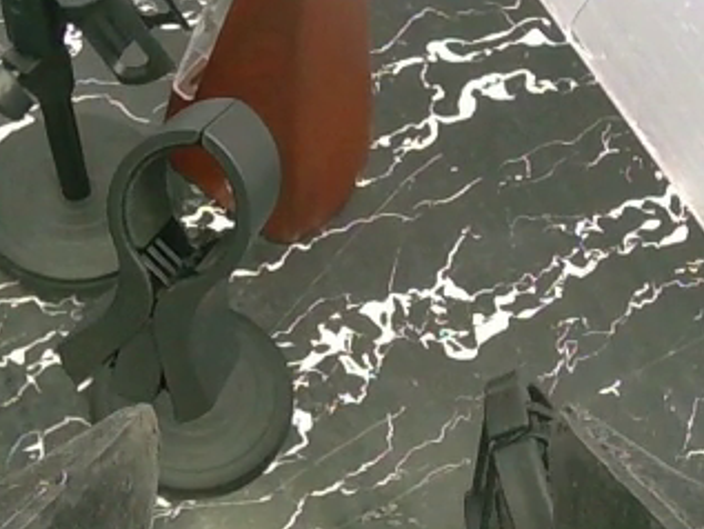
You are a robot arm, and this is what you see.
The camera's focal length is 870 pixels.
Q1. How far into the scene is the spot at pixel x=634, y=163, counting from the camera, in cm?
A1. Roughly 61 centimetres.

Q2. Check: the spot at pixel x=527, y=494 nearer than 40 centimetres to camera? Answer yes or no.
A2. yes

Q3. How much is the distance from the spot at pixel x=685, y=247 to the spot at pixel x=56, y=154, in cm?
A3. 41 centimetres

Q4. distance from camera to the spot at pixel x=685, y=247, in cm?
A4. Roughly 59 centimetres from the viewpoint.

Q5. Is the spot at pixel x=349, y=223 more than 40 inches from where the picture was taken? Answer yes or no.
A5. no

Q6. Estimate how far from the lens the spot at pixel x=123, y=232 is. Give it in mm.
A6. Looks like 261 millimetres.

